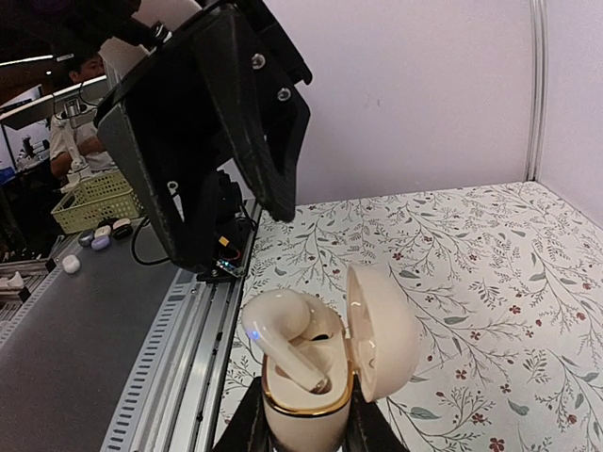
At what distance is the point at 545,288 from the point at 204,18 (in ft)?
1.67

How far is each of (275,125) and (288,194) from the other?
48 mm

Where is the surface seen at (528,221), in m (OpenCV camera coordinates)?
(0.447, -0.004, 0.528)

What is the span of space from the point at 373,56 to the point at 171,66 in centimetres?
62.4

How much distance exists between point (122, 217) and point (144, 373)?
0.55m

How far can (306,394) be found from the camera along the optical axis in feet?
0.21

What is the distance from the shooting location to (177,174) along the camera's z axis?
12.6 cm

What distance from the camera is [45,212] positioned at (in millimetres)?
2758

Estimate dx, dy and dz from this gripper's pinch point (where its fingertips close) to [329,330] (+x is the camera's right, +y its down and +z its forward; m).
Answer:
(0.006, -0.024, -0.012)

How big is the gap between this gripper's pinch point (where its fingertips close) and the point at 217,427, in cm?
26.3

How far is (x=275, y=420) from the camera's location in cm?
6.3

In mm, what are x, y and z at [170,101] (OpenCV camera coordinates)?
(-58, -54, 126)

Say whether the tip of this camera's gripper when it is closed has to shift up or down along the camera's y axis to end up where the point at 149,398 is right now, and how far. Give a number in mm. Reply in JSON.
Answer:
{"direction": "down", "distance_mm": 155}

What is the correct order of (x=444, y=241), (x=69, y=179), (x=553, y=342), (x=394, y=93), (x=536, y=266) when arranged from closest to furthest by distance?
(x=553, y=342) < (x=536, y=266) < (x=444, y=241) < (x=394, y=93) < (x=69, y=179)

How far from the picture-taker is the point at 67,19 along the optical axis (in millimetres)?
76

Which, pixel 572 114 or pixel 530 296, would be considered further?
pixel 572 114

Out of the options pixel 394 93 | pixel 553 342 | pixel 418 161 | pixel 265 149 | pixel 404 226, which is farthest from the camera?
pixel 418 161

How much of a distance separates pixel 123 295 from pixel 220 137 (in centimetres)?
47.0

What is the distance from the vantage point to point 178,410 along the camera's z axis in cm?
30.1

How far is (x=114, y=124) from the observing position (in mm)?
111

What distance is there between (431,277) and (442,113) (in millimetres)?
430

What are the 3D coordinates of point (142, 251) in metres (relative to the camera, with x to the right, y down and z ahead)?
(-0.338, 0.059, 0.622)

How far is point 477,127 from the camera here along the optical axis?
0.69 m

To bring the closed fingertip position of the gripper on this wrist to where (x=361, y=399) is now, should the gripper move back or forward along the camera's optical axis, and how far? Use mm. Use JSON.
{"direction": "back", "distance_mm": 19}

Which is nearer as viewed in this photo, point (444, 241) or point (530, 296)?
point (530, 296)

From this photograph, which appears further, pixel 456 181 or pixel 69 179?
pixel 69 179

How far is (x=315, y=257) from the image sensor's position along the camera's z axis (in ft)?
1.76
